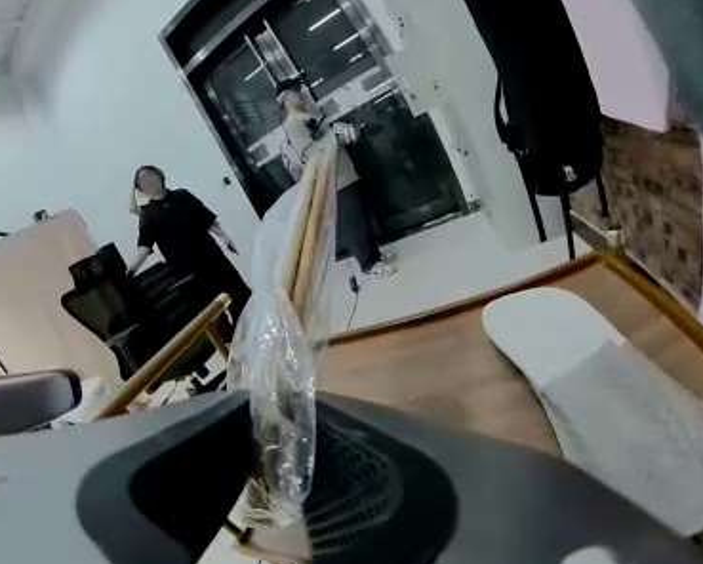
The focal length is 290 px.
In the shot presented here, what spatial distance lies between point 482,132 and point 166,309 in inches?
91.39

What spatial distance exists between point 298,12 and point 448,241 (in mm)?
2564

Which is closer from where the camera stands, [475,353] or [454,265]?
[475,353]

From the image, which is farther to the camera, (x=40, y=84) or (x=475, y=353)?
(x=40, y=84)

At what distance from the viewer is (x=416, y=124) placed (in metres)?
2.428

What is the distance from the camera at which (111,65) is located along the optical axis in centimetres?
219.1

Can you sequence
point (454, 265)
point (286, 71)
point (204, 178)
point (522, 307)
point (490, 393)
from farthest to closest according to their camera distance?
1. point (204, 178)
2. point (286, 71)
3. point (454, 265)
4. point (522, 307)
5. point (490, 393)

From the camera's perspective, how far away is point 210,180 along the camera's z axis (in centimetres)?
285.9

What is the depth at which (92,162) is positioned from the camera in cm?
288.8

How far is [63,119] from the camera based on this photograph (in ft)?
8.501

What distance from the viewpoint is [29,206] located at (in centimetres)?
257.1

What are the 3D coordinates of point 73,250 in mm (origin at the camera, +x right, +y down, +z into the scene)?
(-2473, -228, 1824)

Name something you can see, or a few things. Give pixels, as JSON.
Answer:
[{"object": "crinkled wrap", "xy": [284, 395]}]

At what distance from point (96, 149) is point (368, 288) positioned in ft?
13.749

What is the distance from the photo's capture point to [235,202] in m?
2.966

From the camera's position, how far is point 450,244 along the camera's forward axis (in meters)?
2.263

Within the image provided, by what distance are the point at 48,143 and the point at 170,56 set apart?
10.435ft

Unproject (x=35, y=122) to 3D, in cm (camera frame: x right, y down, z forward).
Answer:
(-519.3, -264.9, 253.3)
